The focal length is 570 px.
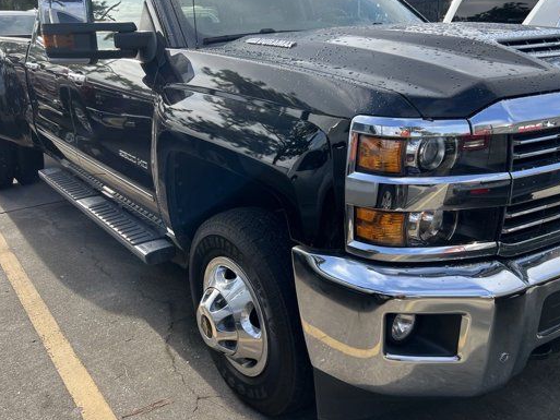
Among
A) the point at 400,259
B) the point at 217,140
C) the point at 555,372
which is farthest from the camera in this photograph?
the point at 555,372

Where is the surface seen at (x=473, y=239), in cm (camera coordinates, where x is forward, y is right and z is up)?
(188, 63, -10)

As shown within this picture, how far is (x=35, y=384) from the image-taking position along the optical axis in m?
2.89

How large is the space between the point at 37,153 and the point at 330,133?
5.25 m

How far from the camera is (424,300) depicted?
175 cm

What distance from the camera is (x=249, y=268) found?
2281mm

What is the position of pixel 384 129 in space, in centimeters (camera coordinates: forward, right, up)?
(179, 33, 25)

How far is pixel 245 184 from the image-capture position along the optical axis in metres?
2.47

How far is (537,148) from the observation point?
187 cm

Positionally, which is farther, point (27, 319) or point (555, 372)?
point (27, 319)

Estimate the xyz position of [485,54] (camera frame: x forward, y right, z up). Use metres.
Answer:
(2.12, 0.76, 0.58)

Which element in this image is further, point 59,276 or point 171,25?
point 59,276

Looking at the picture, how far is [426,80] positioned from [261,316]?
1.11m

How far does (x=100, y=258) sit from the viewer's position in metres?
4.37

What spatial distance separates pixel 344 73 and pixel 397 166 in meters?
0.46

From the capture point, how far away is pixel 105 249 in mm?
4542

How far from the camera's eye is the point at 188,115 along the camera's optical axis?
2.54 m

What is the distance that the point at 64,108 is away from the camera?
404 cm

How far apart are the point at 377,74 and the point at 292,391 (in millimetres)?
1275

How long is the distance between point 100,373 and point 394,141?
2026 mm

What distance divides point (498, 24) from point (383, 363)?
1.92m

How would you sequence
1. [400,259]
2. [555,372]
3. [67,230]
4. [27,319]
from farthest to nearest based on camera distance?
[67,230] > [27,319] > [555,372] > [400,259]
